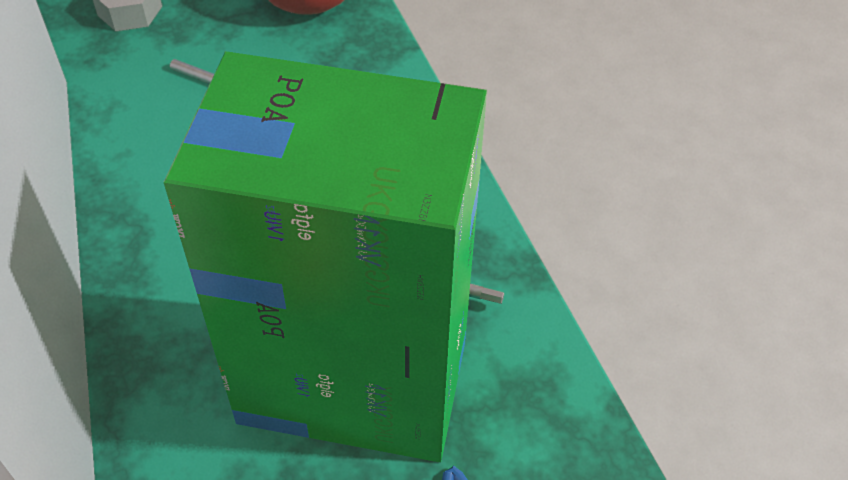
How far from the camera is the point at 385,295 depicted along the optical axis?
32.0 cm

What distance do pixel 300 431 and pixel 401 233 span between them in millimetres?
153

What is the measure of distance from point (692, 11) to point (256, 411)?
1.796 meters

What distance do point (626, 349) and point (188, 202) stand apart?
1.294 metres

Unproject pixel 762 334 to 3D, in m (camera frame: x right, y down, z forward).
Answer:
(0.527, 0.147, 1.544)

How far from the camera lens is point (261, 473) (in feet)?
1.339

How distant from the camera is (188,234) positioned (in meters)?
0.315

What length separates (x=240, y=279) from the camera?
33.0 cm

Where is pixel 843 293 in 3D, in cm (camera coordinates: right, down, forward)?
(67.4, 8.6, 159.3)

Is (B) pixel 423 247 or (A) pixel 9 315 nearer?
(B) pixel 423 247

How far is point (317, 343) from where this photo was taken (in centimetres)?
35.3

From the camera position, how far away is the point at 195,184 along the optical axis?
29.4 cm

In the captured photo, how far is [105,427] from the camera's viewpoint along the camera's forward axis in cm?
42.0

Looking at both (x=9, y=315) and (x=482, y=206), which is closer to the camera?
(x=9, y=315)

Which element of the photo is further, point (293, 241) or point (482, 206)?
point (482, 206)

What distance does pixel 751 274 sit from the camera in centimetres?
161.3

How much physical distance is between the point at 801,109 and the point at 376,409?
165.6 cm
